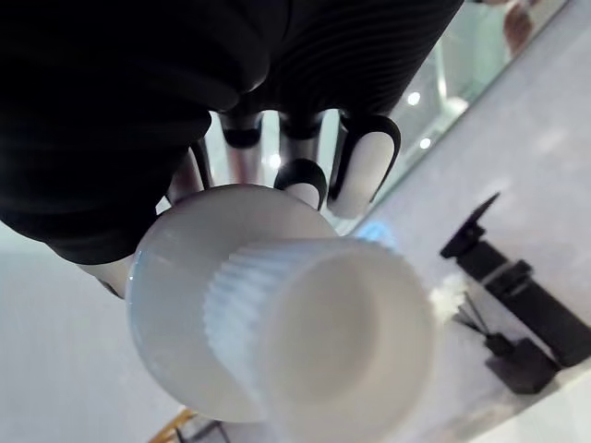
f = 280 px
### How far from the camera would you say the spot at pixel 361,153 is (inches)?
3.4 in.

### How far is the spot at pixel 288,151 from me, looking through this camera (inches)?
3.9 in.

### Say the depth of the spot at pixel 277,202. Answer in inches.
3.0 in.

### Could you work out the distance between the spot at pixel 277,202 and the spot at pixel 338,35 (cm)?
4.1 cm.

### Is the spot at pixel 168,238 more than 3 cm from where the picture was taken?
Yep.

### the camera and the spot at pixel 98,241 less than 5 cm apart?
Nope.

